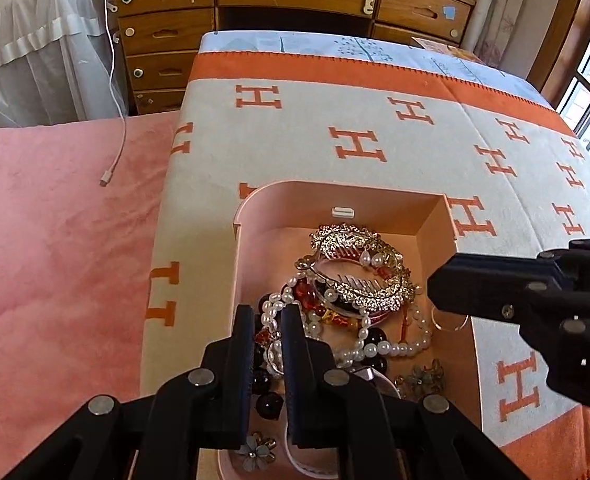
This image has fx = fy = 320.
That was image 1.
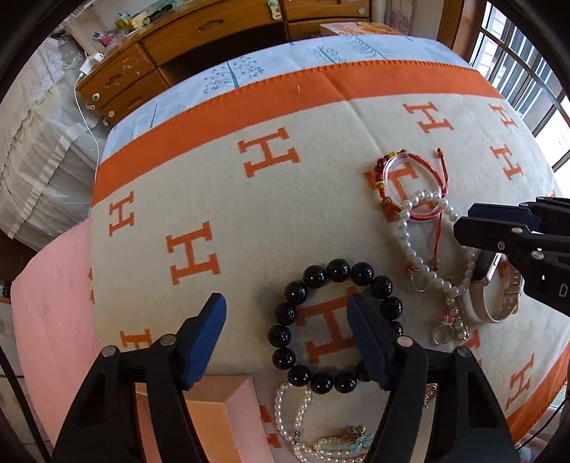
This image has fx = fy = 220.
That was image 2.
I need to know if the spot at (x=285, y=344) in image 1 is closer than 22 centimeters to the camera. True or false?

true

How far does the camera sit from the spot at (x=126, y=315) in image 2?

roughly 16.3 centimeters

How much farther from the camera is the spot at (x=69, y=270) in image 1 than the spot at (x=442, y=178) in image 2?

17.1 centimeters

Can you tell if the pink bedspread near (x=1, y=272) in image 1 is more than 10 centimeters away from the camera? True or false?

true

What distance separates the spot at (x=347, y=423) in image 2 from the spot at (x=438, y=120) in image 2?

roughly 28.6 centimeters

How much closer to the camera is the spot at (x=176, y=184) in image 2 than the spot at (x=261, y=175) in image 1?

6.6 centimeters

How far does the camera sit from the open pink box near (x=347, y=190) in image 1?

roughly 19.4 centimeters

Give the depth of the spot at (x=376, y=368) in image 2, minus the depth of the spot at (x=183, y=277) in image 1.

-12.9 centimeters

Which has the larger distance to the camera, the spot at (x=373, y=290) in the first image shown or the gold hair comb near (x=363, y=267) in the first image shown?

the gold hair comb near (x=363, y=267) in the first image shown

